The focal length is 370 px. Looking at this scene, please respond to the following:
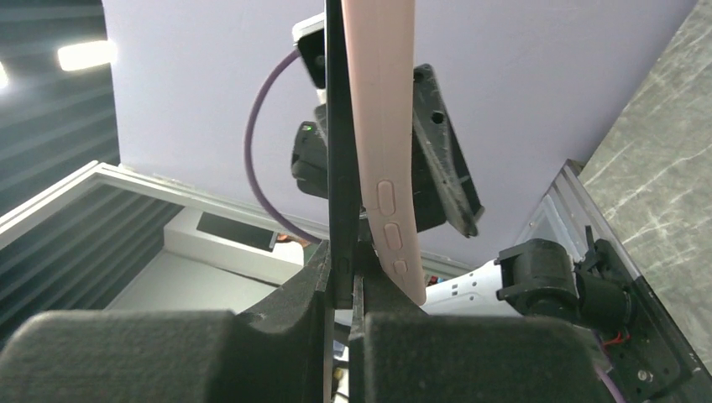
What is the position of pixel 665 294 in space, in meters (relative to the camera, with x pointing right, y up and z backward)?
(0.325, -0.101, -0.386)

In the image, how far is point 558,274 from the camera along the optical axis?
0.392 metres

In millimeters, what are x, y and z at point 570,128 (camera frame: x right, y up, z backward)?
(353, 120, -614)

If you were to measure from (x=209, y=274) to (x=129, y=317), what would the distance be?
12.303ft

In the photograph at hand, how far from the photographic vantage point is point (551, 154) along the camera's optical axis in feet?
2.117

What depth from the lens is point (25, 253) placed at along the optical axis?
207.2 cm

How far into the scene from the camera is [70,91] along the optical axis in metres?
2.225

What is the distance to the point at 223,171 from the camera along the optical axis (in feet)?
2.513

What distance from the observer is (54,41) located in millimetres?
2046

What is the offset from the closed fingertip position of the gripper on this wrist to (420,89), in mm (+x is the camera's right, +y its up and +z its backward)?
(41, 87, -76)

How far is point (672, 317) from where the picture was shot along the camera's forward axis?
1.214 feet

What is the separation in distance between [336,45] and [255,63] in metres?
0.597

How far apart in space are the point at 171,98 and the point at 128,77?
0.280 feet

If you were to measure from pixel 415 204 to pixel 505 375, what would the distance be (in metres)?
0.213

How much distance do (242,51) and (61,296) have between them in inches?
105.08

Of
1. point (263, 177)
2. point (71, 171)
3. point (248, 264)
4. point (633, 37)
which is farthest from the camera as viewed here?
point (248, 264)

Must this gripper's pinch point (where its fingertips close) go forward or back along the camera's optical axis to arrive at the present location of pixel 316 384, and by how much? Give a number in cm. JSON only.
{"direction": "back", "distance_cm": 8.4}

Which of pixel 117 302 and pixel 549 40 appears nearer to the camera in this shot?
pixel 549 40

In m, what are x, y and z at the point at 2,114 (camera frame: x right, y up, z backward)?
(-1.880, 0.445, -1.888)

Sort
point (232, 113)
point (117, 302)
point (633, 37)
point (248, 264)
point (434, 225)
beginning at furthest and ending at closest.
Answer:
point (248, 264)
point (117, 302)
point (232, 113)
point (633, 37)
point (434, 225)

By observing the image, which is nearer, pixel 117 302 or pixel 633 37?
pixel 633 37

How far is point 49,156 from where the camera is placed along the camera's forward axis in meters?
2.209

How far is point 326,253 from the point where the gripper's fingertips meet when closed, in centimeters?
3.0

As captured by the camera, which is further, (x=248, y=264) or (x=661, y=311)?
(x=248, y=264)

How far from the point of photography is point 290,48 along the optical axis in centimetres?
60.2

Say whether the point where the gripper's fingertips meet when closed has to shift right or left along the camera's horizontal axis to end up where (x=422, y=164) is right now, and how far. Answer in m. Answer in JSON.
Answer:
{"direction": "right", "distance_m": 0.046}

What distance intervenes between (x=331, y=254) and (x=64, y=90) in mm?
2824
